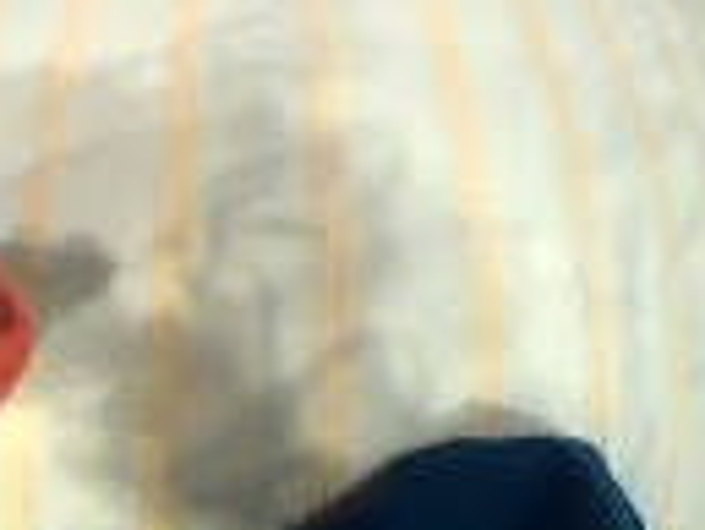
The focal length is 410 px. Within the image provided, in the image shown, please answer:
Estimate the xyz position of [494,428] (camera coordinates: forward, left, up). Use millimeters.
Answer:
(170, -62, -66)

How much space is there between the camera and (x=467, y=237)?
0.186 meters

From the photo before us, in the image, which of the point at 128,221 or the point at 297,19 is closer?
the point at 128,221

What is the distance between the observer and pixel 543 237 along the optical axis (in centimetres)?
19.7

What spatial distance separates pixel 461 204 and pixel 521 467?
10.9 centimetres

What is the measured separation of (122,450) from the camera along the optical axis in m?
0.135

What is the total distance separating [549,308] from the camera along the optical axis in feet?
0.625

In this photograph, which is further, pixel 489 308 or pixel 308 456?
pixel 489 308

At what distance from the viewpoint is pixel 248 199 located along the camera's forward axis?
0.168 meters

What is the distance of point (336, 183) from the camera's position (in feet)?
0.583

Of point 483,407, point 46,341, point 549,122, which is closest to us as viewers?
point 46,341

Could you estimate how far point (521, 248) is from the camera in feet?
0.632

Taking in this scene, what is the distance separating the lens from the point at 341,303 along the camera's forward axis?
16.7 cm

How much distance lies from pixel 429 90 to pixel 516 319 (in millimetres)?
113

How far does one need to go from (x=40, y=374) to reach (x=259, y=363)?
9.2 centimetres

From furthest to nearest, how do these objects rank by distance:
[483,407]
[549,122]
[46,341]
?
[549,122]
[483,407]
[46,341]

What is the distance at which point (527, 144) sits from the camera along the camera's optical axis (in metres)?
0.206

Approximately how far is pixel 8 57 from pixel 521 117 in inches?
11.12

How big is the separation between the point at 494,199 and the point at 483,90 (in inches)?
2.33

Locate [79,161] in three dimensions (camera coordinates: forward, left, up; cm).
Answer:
(15.5, 12.1, 4.8)

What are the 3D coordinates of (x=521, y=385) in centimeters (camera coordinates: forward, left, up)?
(17.9, -7.5, -5.1)

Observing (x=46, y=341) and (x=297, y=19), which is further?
(x=297, y=19)

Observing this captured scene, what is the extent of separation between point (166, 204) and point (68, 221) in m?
0.046
